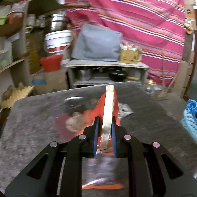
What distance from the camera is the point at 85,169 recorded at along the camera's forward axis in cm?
17.6

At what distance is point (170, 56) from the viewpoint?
1.064 metres

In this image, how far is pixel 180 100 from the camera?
1.231 metres

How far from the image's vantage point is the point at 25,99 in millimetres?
395

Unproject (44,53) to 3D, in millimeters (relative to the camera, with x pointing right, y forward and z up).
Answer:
(-612, 831, 493)

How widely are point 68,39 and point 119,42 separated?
0.525 meters

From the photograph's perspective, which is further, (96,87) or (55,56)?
(55,56)

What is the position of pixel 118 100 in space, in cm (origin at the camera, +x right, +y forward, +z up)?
(8.8, 40.8, -0.7)

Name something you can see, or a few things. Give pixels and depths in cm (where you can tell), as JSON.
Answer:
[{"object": "red snack wrapper", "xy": [115, 104]}, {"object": "grey table", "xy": [36, 121], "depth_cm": 29.4}]

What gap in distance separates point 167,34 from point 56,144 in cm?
165.5

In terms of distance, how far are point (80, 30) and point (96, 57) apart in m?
0.322

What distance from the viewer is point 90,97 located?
1.387 feet

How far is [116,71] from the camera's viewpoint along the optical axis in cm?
88.6

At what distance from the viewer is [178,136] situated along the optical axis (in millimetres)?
215

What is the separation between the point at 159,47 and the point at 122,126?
4.541 ft

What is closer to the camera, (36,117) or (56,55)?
(36,117)

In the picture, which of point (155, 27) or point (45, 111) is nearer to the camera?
point (45, 111)

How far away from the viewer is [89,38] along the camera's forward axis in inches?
28.62
